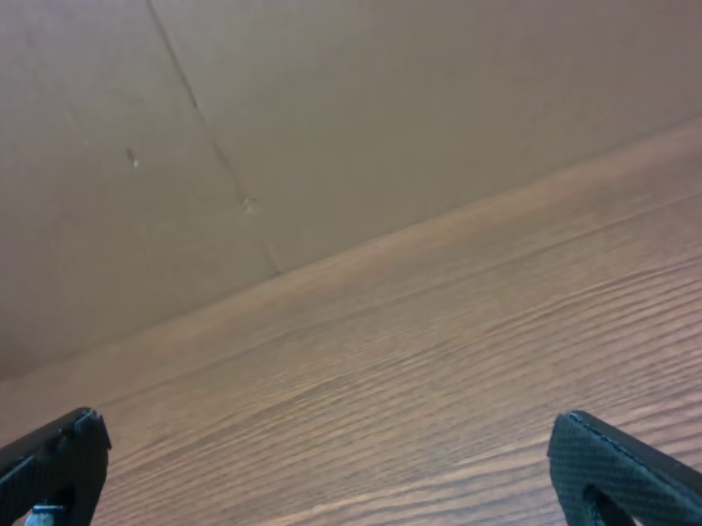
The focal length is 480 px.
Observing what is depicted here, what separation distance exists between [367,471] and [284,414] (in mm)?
106

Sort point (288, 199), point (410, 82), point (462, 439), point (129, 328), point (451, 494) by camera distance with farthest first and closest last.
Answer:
point (129, 328)
point (288, 199)
point (410, 82)
point (462, 439)
point (451, 494)

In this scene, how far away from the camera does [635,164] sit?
1.831 feet

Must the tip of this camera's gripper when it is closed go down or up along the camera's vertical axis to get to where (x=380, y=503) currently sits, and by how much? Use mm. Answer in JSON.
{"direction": "down", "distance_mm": 115}

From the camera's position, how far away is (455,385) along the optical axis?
1.179ft

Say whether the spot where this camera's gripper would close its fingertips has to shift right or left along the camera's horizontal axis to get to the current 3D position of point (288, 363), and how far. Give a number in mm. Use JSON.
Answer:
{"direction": "left", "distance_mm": 57}

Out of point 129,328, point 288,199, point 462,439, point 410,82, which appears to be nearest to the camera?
point 462,439

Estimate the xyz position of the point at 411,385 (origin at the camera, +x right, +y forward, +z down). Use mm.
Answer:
(47, 378, 97)

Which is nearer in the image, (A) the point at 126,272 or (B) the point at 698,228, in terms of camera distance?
(B) the point at 698,228

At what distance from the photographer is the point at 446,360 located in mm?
386

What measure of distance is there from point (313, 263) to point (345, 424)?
0.319 m

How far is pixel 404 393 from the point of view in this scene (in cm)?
37.1

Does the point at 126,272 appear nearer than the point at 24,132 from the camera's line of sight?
No

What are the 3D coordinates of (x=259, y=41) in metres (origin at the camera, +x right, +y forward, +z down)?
(-0.105, 0.539, -0.255)

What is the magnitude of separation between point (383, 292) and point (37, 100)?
1.515ft

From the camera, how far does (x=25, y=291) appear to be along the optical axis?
629 mm

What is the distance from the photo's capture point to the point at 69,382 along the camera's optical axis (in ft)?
2.023

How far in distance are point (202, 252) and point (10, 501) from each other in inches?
23.30

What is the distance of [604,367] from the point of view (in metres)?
0.324

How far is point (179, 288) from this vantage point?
25.72 inches

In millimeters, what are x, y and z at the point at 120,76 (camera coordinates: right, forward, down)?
(-268, 536, -217)

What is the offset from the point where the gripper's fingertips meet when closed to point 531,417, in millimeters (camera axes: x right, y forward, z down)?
(121, 216, 65)

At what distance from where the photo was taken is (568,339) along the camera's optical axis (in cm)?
35.8

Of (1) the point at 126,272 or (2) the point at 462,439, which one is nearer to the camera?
(2) the point at 462,439

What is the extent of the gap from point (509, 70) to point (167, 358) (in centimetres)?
54.2

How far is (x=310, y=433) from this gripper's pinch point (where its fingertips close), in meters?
0.294
